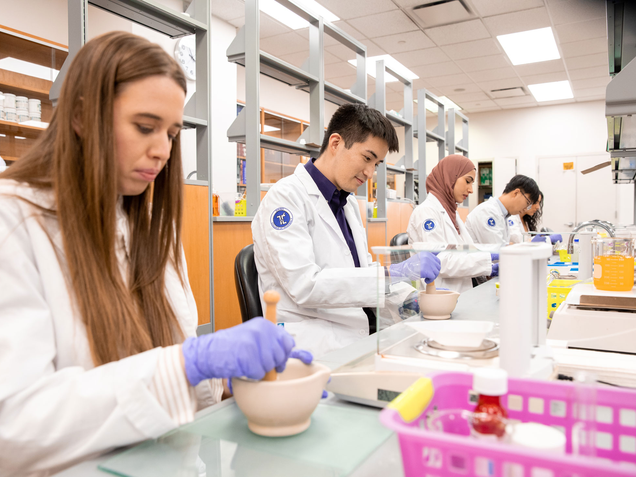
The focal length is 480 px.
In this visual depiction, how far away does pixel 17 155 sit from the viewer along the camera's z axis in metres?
3.12

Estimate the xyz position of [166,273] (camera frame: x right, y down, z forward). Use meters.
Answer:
(-0.32, 0.07, 0.99)

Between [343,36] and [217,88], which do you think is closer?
[343,36]

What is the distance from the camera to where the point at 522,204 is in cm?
409

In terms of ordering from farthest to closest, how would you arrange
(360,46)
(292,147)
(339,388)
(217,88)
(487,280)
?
1. (217,88)
2. (360,46)
3. (292,147)
4. (487,280)
5. (339,388)

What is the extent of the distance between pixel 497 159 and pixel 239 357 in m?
8.32

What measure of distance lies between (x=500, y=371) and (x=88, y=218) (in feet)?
2.12

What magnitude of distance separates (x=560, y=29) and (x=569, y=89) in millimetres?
2472

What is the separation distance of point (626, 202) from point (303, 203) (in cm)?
764

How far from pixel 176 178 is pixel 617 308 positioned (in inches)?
42.9

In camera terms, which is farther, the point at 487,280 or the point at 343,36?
the point at 343,36

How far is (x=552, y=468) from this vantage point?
1.23 ft

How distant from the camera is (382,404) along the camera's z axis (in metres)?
0.74

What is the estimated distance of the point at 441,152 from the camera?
6092 millimetres

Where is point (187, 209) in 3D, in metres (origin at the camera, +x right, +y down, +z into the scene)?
(-0.67, -0.15, 2.45)

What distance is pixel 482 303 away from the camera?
5.31ft

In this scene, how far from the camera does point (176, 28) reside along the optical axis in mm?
2500

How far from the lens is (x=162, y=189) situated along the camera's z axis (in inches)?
37.4

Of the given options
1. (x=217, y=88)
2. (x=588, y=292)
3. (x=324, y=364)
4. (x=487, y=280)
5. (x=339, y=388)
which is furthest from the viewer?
(x=217, y=88)

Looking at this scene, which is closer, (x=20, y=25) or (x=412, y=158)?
(x=20, y=25)

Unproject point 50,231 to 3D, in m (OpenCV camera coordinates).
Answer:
(-0.43, -0.01, 0.76)

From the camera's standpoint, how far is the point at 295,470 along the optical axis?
0.57 metres

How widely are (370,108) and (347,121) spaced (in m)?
0.10
